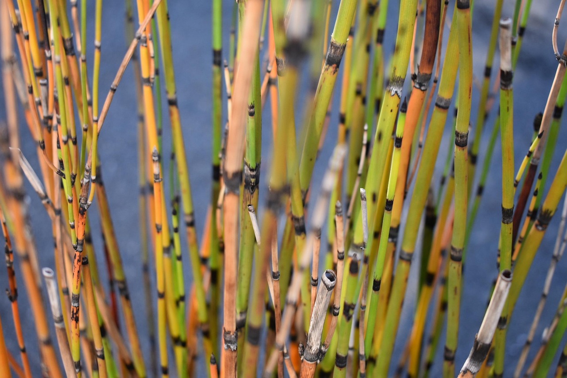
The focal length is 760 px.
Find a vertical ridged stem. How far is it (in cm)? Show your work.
Pixel: (385, 242)
Edge pixels: (378, 367), (405, 101)
Apparent span = sqrt((405 - 378)^2 + (367 - 101)^2) = 267 px
Physical span ≈ 15.2 cm
Distance from the camera = focal length * physical span / apparent span = 760 * 15.2 / 267 = 43.3 cm
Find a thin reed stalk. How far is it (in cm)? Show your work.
Pixel: (505, 180)
Edge pixels: (499, 373), (508, 18)
Apparent span = sqrt((508 - 499)^2 + (373 - 18)^2) = 355 px
Physical span ≈ 18.7 cm
Distance from the camera = focal length * physical span / apparent span = 760 * 18.7 / 355 = 40.0 cm
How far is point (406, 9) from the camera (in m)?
0.387
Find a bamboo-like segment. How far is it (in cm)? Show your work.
Pixel: (421, 186)
Edge pixels: (383, 347), (456, 9)
Apparent span = sqrt((456 - 383)^2 + (347 - 9)^2) = 346 px
Physical span ≈ 20.1 cm
Distance from the camera = focal length * physical span / apparent span = 760 * 20.1 / 346 = 44.2 cm
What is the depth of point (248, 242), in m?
0.396
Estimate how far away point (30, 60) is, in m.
0.482
